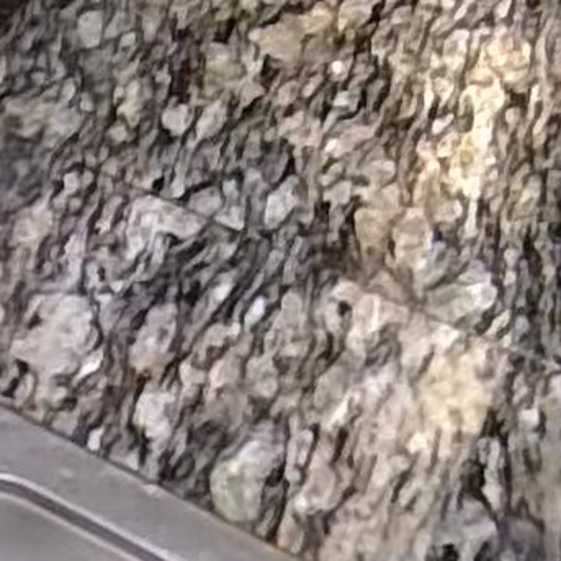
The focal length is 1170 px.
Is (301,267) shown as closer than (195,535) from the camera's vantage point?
No

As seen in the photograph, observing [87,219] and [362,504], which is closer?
[362,504]

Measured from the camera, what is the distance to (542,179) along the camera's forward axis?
456mm

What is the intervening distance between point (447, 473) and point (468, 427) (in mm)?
18

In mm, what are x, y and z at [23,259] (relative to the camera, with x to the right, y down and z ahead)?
(-98, -8, 442)

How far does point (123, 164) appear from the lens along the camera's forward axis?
18.13 inches

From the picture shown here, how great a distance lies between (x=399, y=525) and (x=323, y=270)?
0.10 metres

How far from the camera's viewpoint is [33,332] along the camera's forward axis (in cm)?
42.9

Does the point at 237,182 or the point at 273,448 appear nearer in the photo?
the point at 273,448

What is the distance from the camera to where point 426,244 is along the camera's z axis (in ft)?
1.46

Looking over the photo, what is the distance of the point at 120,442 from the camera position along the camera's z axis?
0.41 meters

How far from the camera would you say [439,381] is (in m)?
0.42

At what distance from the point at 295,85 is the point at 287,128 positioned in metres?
0.02

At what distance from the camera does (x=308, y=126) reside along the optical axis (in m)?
0.47

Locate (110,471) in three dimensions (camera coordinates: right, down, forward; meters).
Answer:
(-0.058, 0.065, 0.405)

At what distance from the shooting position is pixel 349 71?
0.48 m

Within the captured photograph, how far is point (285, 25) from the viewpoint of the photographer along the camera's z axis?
0.49 metres

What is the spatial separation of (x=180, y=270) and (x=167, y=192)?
3.6cm

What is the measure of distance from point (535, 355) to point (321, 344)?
0.08m

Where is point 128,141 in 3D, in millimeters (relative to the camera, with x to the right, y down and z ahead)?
(-61, -56, 466)

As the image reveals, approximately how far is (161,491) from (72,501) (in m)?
0.03
